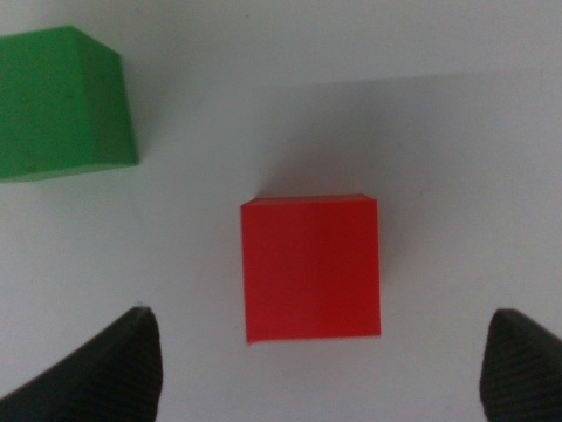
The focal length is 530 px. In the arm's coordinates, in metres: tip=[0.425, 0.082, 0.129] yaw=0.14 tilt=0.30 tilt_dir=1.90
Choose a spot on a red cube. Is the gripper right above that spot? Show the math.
Red cube: at (310, 265)
Where the gripper would land: (322, 288)
Gap right in the picture: about -0.004 m
Gap up in the picture: about 0.009 m
Picture right, in the arm's axes = (cos(yaw), sin(yaw)) = (cos(0.14), sin(0.14)) = (0.990, 0.140)
Picture up, in the arm's axes = (-sin(yaw), cos(yaw)) = (-0.140, 0.990)
Move = gap right * picture right + gap up * picture up = -0.004 * (0.990, 0.140) + 0.009 * (-0.140, 0.990) = (-0.005, 0.008) m
Target = tip + move = (0.425, 0.082) + (-0.005, 0.008) = (0.420, 0.090) m
Distance to move = sqrt((-0.005)^2 + 0.008^2) = 0.009 m
Lined up (within 0.02 m)? 0.009 < 0.02, so yes
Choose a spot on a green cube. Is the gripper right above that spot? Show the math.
Green cube: at (35, 86)
Where the gripper would land: (322, 288)
Gap right in the picture: about -0.103 m
Gap up in the picture: about 0.071 m
Picture right, in the arm's axes = (cos(yaw), sin(yaw)) = (cos(0.14), sin(0.14)) = (0.990, 0.140)
Picture up, in the arm's axes = (-sin(yaw), cos(yaw)) = (-0.140, 0.990)
Move = gap right * picture right + gap up * picture up = -0.103 * (0.990, 0.140) + 0.071 * (-0.140, 0.990) = (-0.112, 0.056) m
Target = tip + move = (0.425, 0.082) + (-0.112, 0.056) = (0.313, 0.138) m
Distance to move = sqrt((-0.112)^2 + 0.056^2) = 0.125 m
Lined up (within 0.02 m)? 0.125 >= 0.02, so no
